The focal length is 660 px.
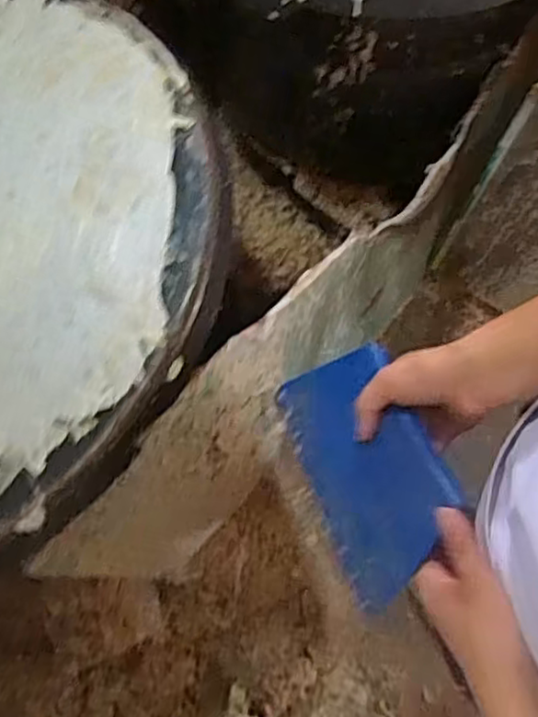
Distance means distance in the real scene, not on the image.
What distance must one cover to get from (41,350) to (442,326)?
919mm

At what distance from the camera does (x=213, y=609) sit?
1.157 metres

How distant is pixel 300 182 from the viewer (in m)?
1.125

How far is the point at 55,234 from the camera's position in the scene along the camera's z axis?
578 millimetres

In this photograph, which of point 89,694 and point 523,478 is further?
point 89,694

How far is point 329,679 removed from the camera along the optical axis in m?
1.153

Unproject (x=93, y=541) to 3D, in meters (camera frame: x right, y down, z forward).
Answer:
(-0.174, 0.174, 0.749)

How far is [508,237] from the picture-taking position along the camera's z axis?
39.26 inches

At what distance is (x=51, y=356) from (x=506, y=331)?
14.02 inches

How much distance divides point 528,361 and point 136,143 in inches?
15.50

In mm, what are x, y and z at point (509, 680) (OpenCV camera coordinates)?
(135, 171, 396)

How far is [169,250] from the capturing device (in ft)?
1.880

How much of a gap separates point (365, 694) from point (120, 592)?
1.469 feet

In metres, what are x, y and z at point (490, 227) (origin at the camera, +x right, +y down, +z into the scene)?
(0.354, -0.212, 0.997)

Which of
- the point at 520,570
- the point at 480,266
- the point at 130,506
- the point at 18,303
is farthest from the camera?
the point at 480,266

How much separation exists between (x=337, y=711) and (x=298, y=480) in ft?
2.502

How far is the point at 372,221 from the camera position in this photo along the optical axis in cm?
108.3

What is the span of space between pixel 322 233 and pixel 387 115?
12.25 inches

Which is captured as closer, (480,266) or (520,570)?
(520,570)

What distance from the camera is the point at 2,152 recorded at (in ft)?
1.959

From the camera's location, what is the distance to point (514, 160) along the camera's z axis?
2.752ft

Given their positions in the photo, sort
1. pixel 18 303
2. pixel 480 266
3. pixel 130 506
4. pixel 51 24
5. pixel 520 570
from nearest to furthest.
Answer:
1. pixel 520 570
2. pixel 18 303
3. pixel 51 24
4. pixel 130 506
5. pixel 480 266
